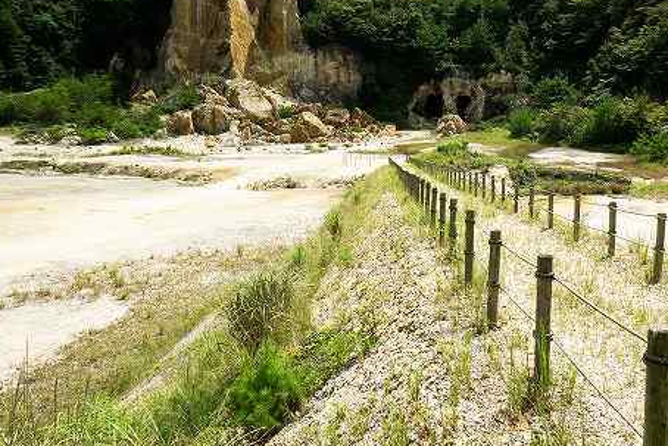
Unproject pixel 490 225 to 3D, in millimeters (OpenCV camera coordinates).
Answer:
(3126, 50, 11635)

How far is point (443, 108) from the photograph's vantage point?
6157 cm

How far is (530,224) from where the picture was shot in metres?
12.8

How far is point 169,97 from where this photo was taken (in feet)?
179

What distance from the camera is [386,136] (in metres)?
54.6

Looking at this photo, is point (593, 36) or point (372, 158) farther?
point (593, 36)

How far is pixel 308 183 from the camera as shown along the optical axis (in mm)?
29474

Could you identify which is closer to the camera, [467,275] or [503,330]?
[503,330]

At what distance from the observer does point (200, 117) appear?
5129 cm

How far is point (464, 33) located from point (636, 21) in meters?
19.7

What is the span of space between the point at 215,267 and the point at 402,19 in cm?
5098

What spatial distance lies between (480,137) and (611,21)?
20.1 m

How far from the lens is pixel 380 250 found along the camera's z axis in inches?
430

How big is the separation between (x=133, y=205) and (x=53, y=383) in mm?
17112

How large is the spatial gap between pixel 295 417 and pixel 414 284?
7.86 feet

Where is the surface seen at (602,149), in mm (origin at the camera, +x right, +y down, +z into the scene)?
(17086, -4617, 35532)

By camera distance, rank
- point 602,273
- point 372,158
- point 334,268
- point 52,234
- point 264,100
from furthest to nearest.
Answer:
point 264,100 → point 372,158 → point 52,234 → point 334,268 → point 602,273

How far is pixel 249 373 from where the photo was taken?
263 inches

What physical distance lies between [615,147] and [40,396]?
1357 inches

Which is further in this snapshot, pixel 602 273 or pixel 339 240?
pixel 339 240

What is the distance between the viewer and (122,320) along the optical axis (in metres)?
11.4

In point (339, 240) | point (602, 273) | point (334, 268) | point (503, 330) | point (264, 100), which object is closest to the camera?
point (503, 330)

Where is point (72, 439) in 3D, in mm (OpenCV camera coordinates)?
(-1610, 1375, 4743)
